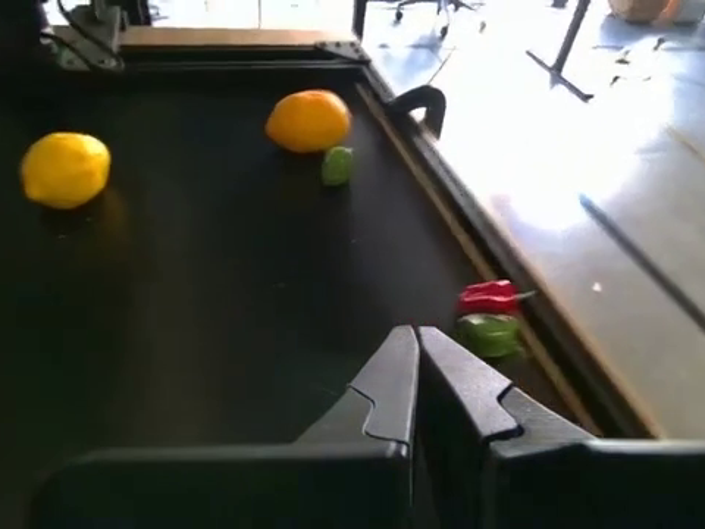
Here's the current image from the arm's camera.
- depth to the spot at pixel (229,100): 54.3cm
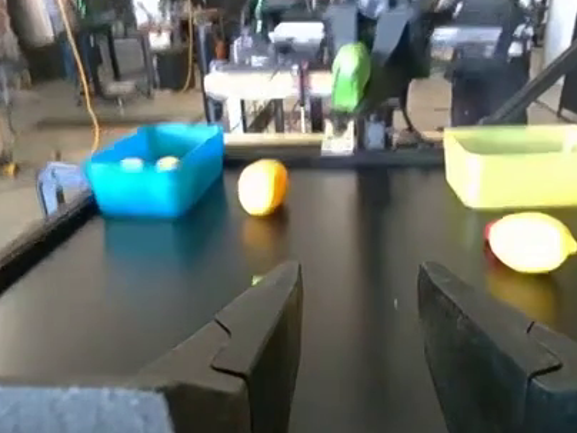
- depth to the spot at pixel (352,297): 37.8cm
